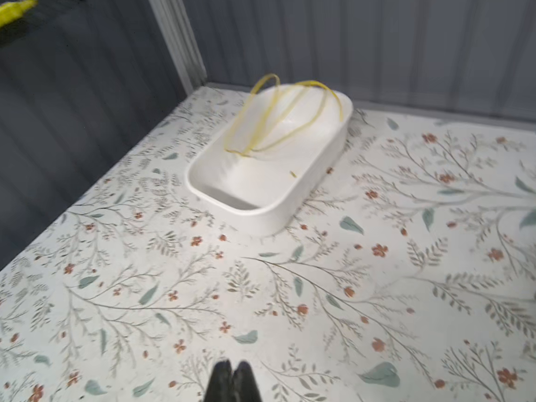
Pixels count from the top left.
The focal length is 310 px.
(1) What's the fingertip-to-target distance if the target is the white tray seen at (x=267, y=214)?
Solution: roughly 27.5 centimeters
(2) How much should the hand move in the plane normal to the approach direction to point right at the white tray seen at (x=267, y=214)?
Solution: right by 4.3 centimeters, then down by 8.9 centimeters
